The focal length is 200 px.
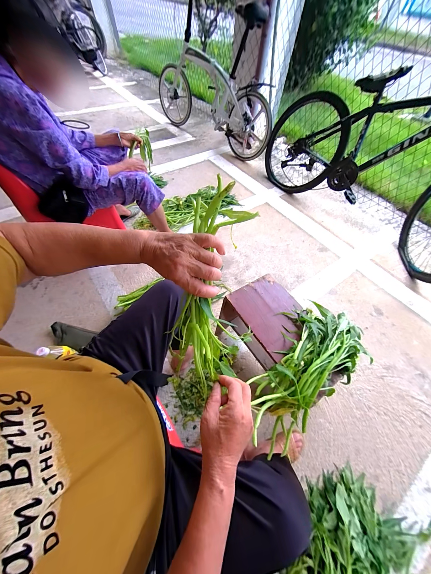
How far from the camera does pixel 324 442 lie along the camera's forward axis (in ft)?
2.41

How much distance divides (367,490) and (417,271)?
3.720 ft

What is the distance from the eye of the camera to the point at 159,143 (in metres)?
1.91

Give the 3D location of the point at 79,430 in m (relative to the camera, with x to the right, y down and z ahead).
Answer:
(-0.152, 0.162, 0.221)

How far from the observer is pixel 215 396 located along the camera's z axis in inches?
11.98

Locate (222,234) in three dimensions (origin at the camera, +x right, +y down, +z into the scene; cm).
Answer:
(4.8, -35.4, 132.8)

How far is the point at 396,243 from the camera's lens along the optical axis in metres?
1.32

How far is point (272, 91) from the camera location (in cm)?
162.4

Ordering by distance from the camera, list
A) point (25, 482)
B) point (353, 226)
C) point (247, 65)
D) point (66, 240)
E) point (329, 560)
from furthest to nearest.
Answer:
point (247, 65)
point (353, 226)
point (329, 560)
point (66, 240)
point (25, 482)

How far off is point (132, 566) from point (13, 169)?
3.586ft

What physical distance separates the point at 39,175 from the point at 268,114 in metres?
1.62

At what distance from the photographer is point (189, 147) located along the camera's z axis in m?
1.89

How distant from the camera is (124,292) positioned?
3.385 ft

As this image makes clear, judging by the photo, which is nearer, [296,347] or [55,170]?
[296,347]

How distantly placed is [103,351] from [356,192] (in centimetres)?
197.4

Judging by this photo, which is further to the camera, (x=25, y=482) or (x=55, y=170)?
(x=55, y=170)

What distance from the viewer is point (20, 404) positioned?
189 mm

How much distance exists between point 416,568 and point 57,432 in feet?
3.50

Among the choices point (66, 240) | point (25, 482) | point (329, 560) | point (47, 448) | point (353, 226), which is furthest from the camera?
point (353, 226)

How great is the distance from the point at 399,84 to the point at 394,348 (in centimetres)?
146.4

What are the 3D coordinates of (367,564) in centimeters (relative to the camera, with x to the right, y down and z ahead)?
(41.4, 75.9, 53.8)

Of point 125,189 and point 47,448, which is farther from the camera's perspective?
point 125,189

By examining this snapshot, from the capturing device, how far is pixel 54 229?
28.9 centimetres
